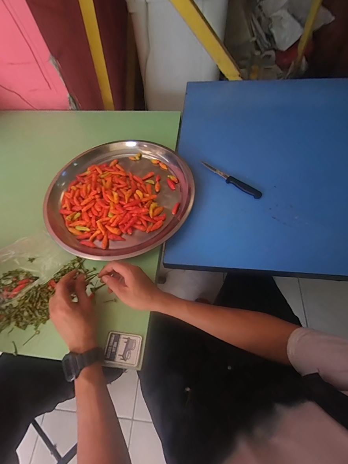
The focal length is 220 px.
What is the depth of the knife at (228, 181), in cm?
62.4
